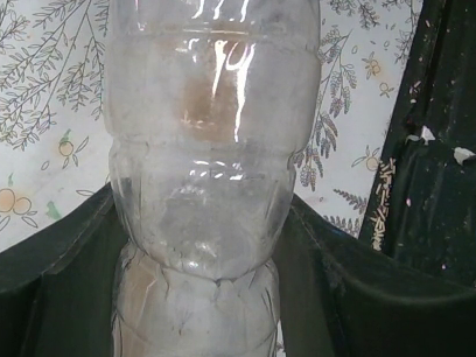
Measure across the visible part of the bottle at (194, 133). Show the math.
Actual size ~ 4.5 cm
Endpoints: (111, 133), (308, 133)
Size in the image = 308 - 111 = 197 px
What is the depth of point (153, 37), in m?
0.10
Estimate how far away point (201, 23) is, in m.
0.10
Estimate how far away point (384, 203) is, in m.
0.29
